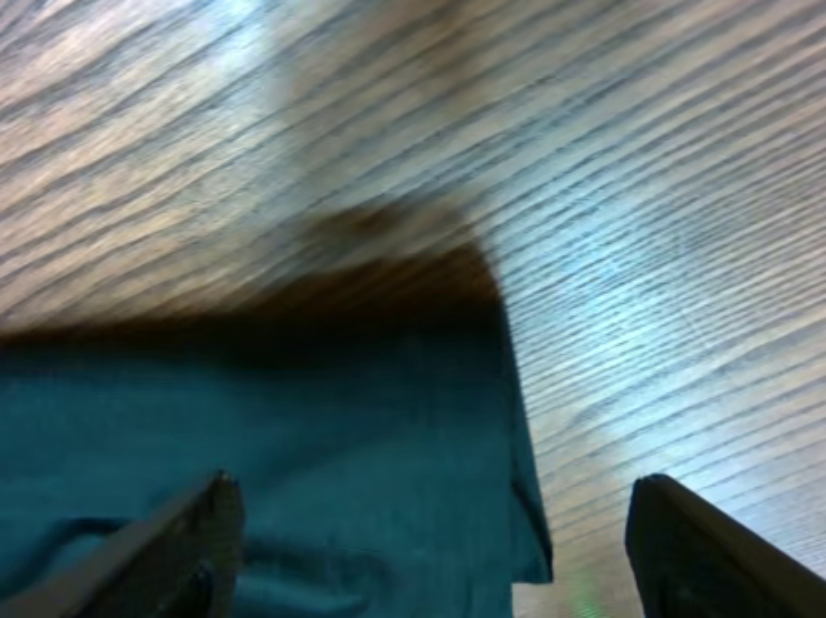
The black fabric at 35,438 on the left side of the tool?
Yes.
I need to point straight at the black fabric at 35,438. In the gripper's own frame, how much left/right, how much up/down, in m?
left by 0.12, then down by 0.05
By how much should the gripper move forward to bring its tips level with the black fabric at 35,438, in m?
0.07
